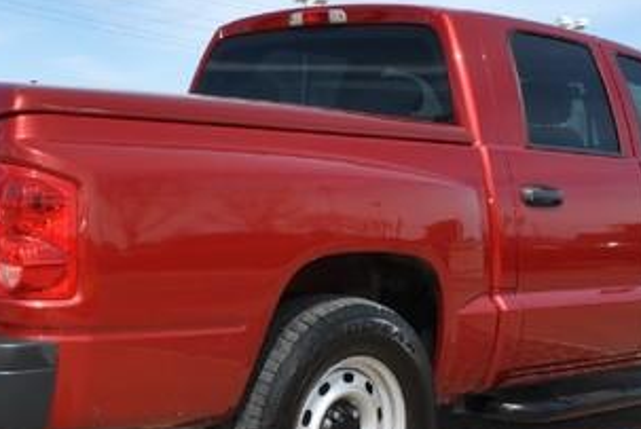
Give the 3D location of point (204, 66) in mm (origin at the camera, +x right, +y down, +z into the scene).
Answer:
(-562, -714, 5718)

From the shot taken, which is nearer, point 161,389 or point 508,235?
point 161,389

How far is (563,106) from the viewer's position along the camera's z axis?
502 centimetres

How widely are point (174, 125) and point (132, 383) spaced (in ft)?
2.44

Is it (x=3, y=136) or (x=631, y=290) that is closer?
(x=3, y=136)

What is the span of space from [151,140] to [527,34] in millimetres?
2168

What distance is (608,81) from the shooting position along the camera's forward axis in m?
5.31

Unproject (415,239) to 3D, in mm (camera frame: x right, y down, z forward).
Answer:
(324, 87, 4056)

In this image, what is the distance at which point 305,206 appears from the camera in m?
3.68

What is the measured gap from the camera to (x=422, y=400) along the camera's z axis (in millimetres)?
4128

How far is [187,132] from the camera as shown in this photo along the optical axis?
343 centimetres

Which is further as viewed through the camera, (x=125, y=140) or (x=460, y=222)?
(x=460, y=222)

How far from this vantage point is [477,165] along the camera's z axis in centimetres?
439

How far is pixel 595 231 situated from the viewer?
15.9 ft

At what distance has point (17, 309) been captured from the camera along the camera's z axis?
3157mm

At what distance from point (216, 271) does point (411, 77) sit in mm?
1620

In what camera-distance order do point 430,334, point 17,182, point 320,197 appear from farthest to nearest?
point 430,334
point 320,197
point 17,182

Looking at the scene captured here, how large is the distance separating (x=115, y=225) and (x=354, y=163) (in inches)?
38.9

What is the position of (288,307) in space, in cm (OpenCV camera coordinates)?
(-10, 30, 387)

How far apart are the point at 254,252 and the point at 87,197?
60 centimetres

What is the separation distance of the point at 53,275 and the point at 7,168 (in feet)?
1.05

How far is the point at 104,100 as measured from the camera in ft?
10.7

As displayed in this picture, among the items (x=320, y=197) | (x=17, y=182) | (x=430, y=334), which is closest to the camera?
(x=17, y=182)
